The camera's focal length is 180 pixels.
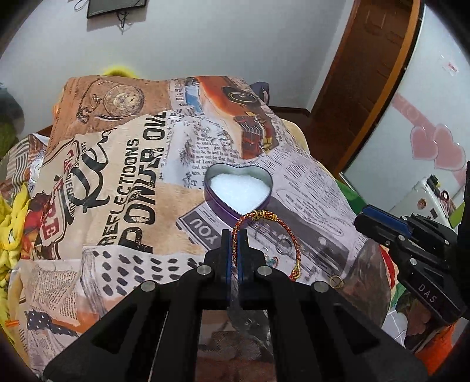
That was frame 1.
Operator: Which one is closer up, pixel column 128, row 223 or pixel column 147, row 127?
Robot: Pixel column 128, row 223
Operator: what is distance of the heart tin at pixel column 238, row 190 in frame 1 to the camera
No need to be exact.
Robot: Roughly 25 cm
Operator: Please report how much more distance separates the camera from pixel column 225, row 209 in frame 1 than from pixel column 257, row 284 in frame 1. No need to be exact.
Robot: Roughly 15 cm
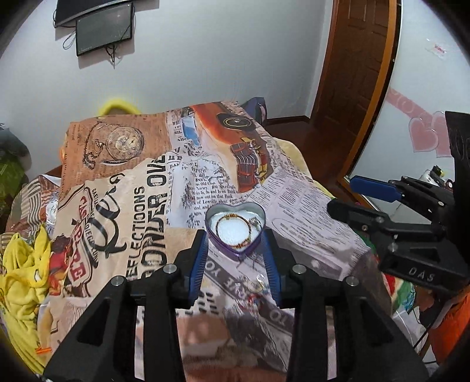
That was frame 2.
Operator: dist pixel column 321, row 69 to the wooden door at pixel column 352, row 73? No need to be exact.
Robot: Roughly 41 cm
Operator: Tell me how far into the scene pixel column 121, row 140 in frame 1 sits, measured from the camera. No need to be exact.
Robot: Roughly 26 cm
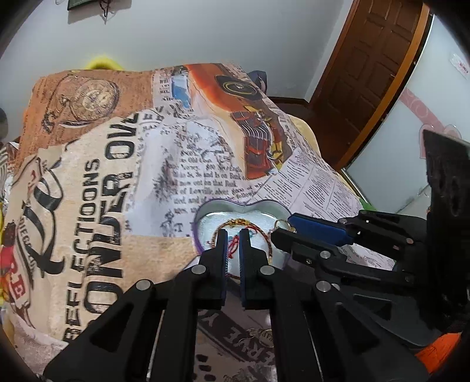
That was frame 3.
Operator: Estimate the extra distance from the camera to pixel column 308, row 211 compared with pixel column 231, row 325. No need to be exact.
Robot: Roughly 9 cm
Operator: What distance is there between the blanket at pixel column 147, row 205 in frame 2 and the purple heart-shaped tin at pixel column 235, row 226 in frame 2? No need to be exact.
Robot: Roughly 17 cm
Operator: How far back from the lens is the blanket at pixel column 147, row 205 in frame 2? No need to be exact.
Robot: Roughly 31 cm
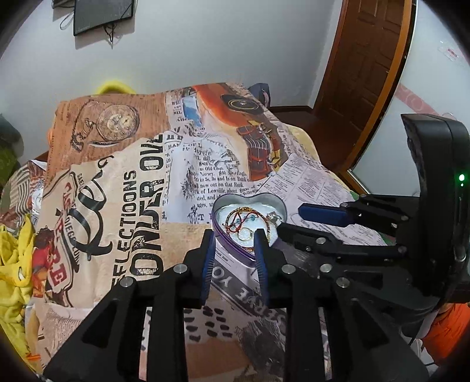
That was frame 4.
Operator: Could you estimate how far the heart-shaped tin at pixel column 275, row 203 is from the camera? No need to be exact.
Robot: Roughly 25 cm
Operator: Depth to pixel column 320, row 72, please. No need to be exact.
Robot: Roughly 157 cm
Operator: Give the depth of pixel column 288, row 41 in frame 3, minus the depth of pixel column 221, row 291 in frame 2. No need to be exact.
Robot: 91 cm
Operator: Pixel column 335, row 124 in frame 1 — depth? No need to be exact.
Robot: Roughly 169 cm
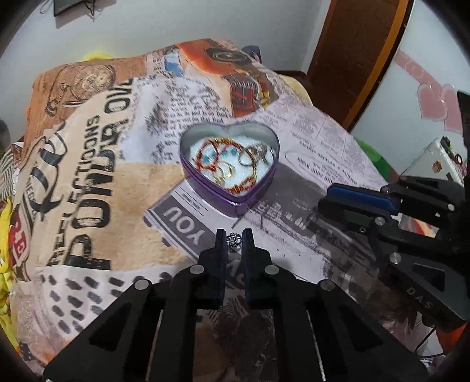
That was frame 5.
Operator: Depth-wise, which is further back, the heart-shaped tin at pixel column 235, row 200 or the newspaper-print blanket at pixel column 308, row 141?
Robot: The newspaper-print blanket
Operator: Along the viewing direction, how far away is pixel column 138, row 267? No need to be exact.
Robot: Roughly 11 cm
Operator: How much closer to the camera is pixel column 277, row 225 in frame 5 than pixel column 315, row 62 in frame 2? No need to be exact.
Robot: 136 cm
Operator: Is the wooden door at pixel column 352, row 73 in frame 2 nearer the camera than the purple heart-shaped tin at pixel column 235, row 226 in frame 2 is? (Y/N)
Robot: N
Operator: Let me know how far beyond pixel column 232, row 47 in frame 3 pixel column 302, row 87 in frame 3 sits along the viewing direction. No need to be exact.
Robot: Roughly 69 cm
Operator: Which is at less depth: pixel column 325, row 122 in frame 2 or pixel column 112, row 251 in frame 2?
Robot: Pixel column 112, row 251 in frame 2
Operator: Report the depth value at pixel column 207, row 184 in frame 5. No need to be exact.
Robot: Roughly 15 cm
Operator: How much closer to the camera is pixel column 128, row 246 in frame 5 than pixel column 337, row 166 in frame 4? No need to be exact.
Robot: 123 cm
